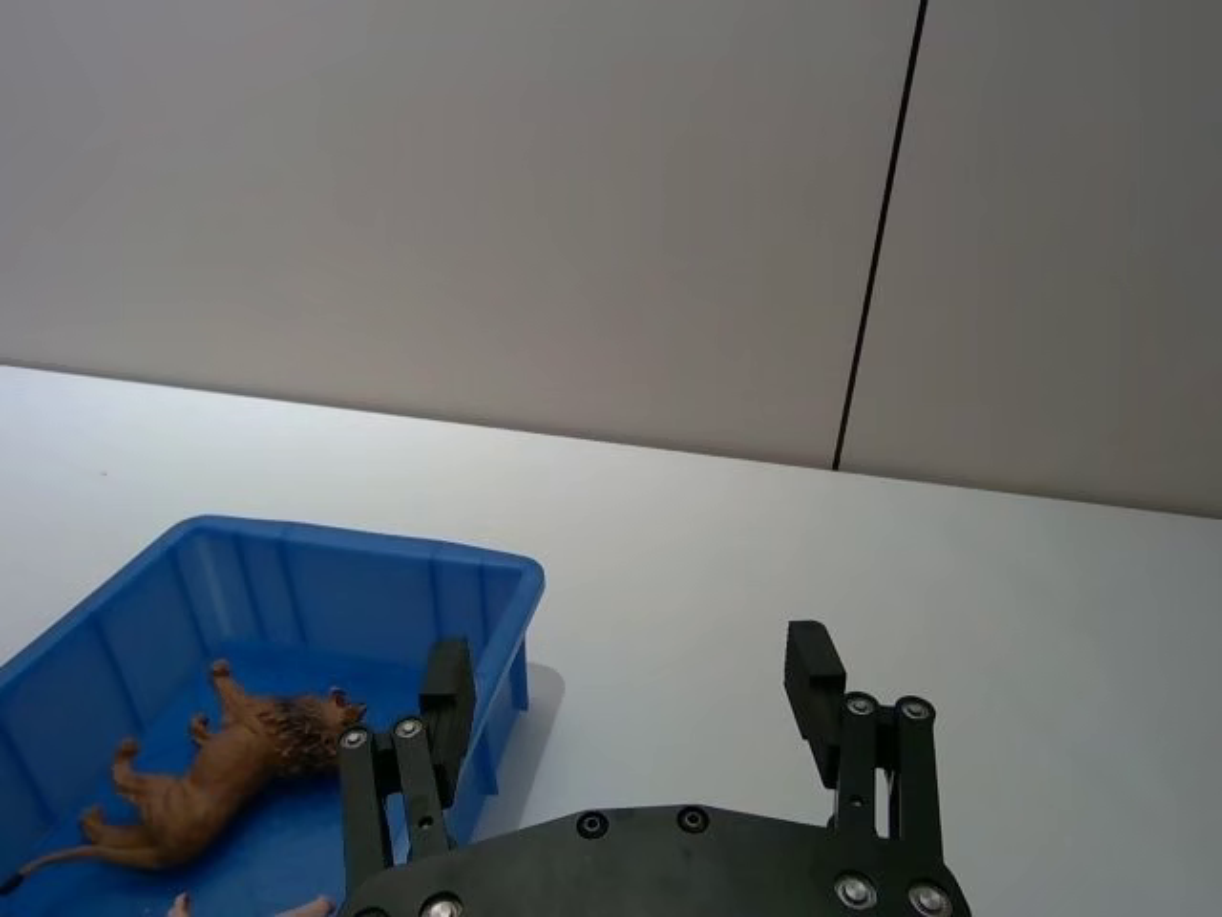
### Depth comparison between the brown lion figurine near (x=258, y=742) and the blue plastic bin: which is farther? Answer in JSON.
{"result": "blue plastic bin"}

